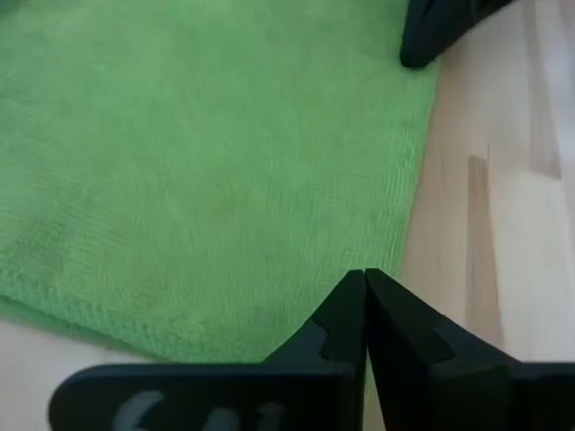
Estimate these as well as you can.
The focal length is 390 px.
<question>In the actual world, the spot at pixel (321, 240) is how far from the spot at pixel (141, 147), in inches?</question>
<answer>~2.9 in</answer>
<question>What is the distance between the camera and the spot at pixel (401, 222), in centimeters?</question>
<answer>~13.9 cm</answer>
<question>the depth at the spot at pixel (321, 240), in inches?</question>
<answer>~5.2 in</answer>
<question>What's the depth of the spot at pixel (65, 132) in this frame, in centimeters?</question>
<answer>~14.6 cm</answer>
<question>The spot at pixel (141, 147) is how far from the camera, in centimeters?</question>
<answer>~14.5 cm</answer>
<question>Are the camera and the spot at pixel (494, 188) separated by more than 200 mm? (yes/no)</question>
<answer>No</answer>
